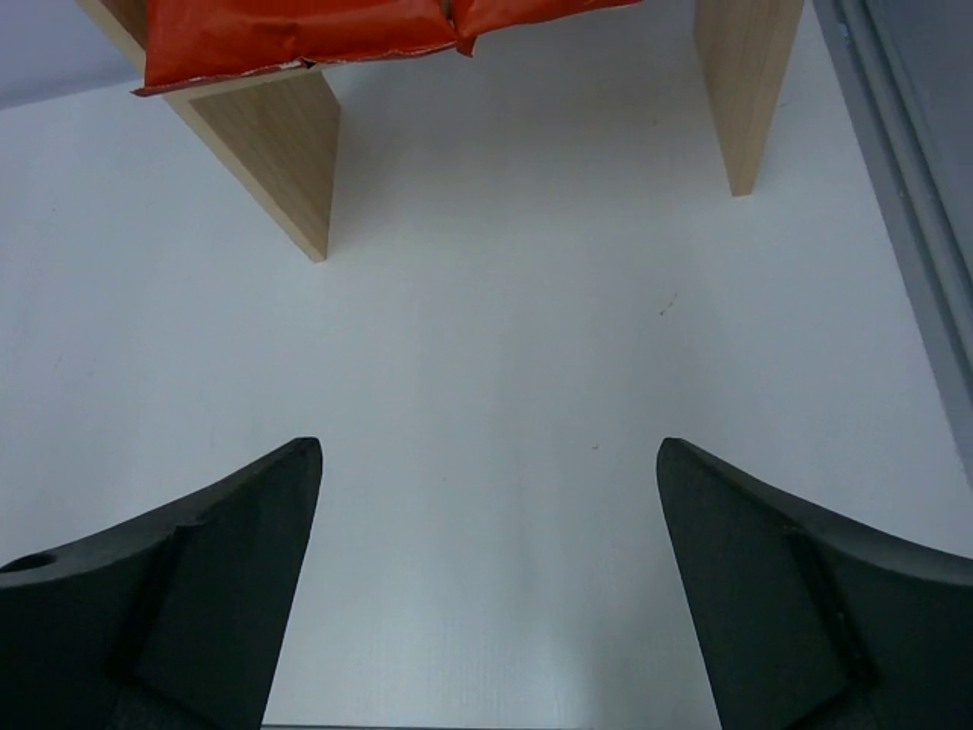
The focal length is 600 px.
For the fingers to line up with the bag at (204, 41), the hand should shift 16 centimeters to the left.
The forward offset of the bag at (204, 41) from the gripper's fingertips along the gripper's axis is 27 centimeters.
